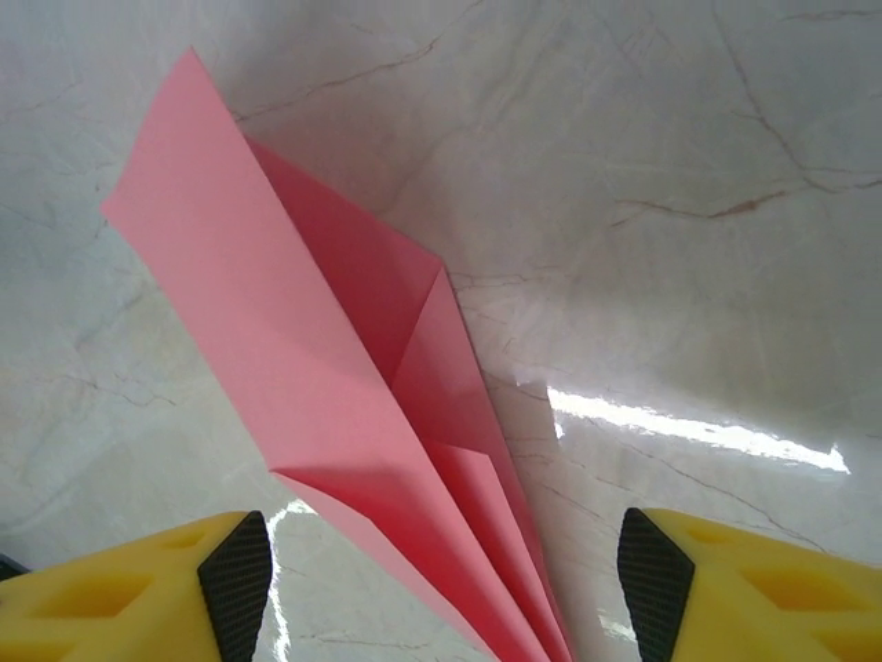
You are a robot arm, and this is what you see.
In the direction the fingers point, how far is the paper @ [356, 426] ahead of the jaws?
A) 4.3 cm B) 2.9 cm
A
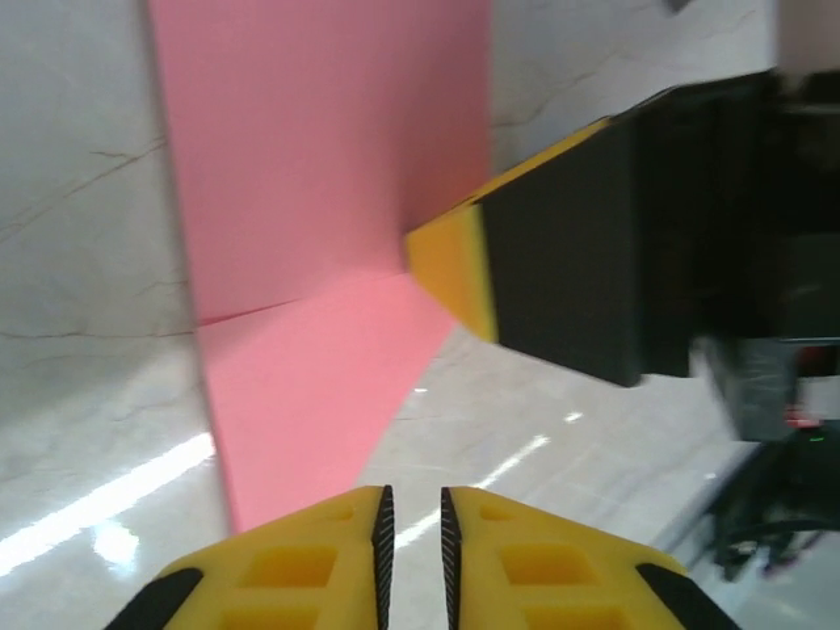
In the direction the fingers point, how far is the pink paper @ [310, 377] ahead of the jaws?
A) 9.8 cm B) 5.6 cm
B
